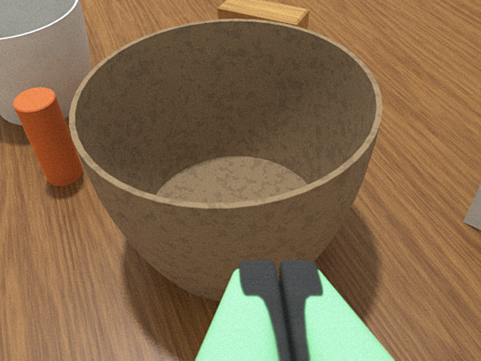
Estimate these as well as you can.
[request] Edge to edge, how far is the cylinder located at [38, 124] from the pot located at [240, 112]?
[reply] 37 millimetres.
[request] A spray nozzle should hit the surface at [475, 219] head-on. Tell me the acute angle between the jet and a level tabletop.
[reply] 0 deg.
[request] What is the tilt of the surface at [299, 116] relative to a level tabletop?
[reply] 77 deg.
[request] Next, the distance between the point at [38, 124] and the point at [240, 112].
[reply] 99 millimetres.
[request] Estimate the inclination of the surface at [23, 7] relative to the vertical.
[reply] 4 deg.
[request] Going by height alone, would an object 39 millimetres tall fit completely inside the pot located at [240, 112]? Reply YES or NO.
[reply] YES.
